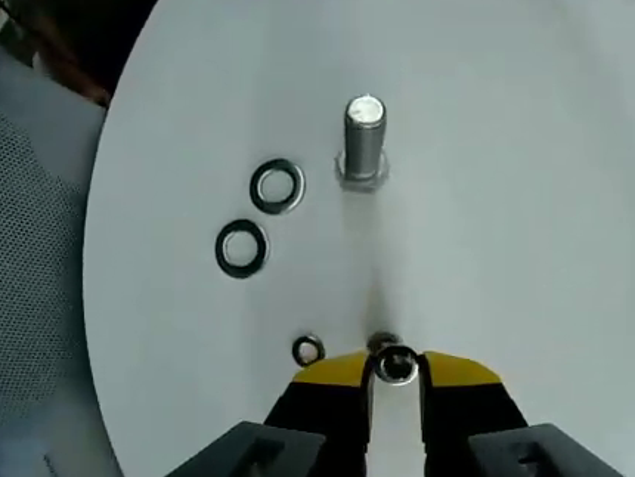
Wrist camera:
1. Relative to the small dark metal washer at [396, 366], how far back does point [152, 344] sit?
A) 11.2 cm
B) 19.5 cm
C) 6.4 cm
C
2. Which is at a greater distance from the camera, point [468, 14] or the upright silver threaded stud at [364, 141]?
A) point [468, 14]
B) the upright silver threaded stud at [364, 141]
A
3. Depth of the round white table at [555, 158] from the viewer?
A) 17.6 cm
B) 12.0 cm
A
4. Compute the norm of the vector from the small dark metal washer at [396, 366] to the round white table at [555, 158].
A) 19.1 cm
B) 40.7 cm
A
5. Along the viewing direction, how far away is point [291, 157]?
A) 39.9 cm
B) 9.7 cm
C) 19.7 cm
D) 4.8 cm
C
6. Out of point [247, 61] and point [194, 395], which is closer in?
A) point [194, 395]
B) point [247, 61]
A
